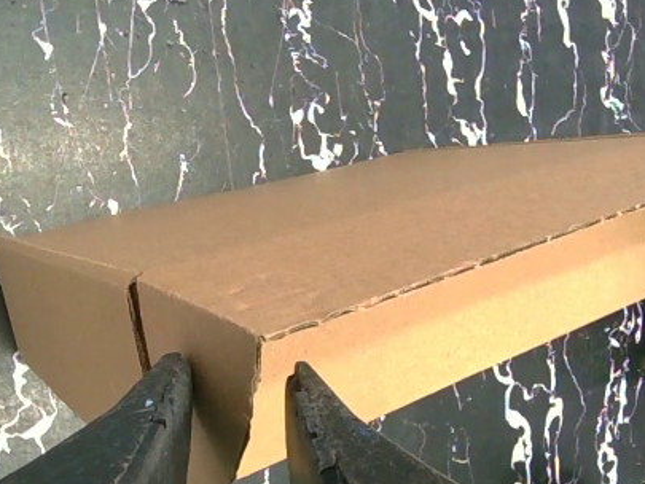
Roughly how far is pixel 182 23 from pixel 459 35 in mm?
204

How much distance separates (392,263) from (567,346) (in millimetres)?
440

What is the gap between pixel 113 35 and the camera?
1.121ft

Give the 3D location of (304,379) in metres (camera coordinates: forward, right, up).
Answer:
(0.123, -0.003, -0.025)

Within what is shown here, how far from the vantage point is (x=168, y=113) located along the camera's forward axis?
36.0 centimetres

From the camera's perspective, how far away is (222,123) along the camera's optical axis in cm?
37.9

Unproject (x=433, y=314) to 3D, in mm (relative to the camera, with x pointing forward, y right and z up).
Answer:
(208, 32, -22)

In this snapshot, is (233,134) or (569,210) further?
(233,134)

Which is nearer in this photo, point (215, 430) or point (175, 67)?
point (215, 430)

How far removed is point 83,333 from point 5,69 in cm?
16.8

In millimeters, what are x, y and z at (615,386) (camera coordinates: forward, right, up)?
(599, 243, -121)

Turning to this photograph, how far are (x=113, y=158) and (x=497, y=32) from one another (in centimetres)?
29.7

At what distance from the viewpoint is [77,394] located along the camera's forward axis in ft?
0.76

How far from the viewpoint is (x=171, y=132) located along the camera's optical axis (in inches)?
14.22

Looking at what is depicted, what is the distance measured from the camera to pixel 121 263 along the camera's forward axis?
7.39 inches

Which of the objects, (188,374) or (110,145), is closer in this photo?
(188,374)

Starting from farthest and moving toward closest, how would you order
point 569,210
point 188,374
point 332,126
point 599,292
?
point 332,126, point 599,292, point 569,210, point 188,374

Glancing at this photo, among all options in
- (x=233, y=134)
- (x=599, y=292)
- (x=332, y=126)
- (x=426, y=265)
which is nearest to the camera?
(x=426, y=265)

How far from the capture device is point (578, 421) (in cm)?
57.1

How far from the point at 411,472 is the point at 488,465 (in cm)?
46.5

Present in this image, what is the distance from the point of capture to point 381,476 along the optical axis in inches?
3.12

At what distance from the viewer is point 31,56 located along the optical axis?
31.8 centimetres

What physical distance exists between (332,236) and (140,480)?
12.1 cm
